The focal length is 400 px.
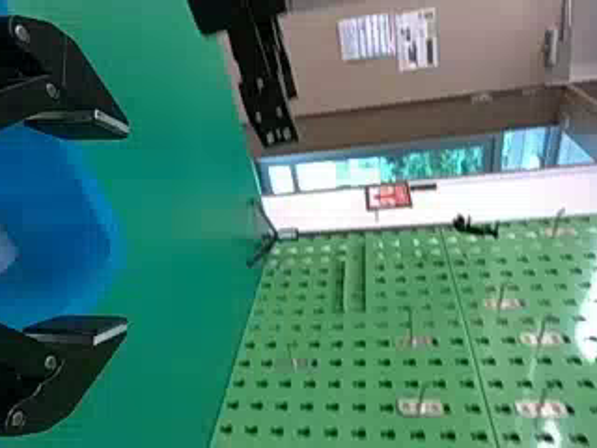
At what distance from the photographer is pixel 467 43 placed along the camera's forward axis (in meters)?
2.237

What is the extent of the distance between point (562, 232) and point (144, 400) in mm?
1056

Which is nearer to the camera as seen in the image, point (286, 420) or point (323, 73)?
point (286, 420)

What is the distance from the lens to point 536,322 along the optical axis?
2.722 feet

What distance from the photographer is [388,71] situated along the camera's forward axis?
2.400 metres

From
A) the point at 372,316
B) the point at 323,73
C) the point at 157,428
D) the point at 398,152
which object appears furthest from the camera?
the point at 398,152

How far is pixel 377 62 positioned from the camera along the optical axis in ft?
7.833

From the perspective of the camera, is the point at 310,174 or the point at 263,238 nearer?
the point at 263,238

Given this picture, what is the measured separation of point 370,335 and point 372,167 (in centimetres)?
242.1

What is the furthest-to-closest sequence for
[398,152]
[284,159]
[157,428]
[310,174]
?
[310,174] > [284,159] > [398,152] > [157,428]

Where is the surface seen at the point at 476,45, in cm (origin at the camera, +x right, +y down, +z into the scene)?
(99.1, -99.3, 223.0)

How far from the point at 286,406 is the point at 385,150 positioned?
2.182 meters

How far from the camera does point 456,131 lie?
2531 mm

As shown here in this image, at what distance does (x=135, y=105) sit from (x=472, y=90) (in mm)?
2223

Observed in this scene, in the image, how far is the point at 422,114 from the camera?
251.9 cm

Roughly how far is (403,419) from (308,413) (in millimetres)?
174

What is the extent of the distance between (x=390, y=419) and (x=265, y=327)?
358mm

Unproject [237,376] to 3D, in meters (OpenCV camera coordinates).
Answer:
(-0.129, 0.324, 0.854)

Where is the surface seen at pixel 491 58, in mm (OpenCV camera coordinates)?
(1082, -927, 2245)

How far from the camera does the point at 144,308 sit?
22.95 inches

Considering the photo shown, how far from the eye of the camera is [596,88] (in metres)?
2.133

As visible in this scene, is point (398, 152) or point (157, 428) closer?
point (157, 428)

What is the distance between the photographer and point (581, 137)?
7.037 feet
